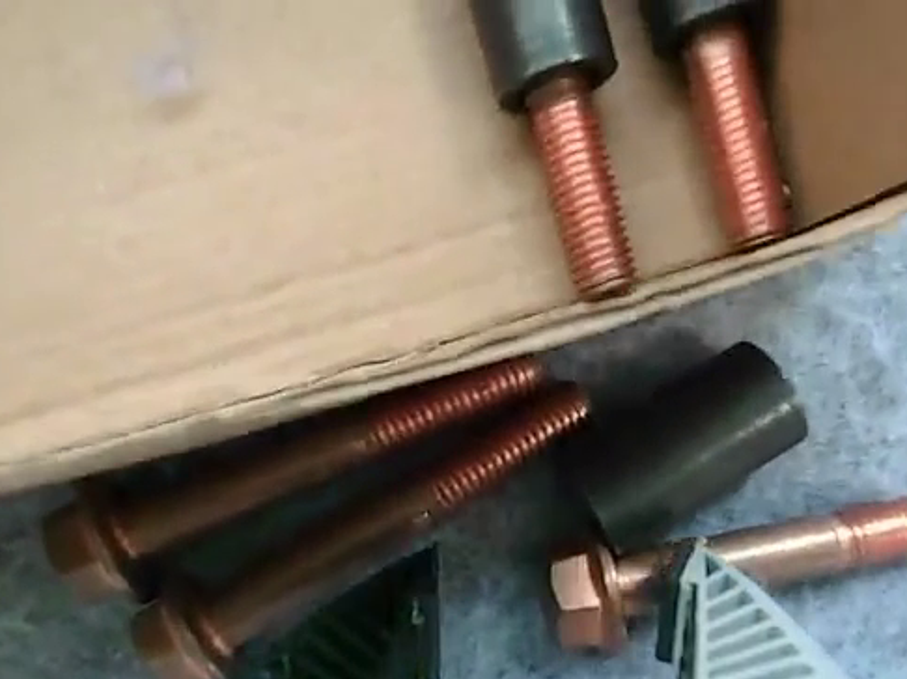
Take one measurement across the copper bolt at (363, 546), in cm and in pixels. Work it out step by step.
Physical size: about 5.8 cm
Opposite edges: (147, 662), (521, 463)
Size in pixels = sqrt((521 - 147)^2 + (662 - 463)^2) = 424 px
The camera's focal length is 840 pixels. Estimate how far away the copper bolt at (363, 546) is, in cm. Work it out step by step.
Depth = focal length * physical size / size in pixels = 840 * 5.8 / 424 = 11.5 cm
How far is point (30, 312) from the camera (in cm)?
12.3
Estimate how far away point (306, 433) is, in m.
0.119
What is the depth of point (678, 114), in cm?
11.9
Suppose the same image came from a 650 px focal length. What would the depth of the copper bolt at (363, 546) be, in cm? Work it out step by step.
Depth = focal length * physical size / size in pixels = 650 * 5.8 / 424 = 8.9 cm
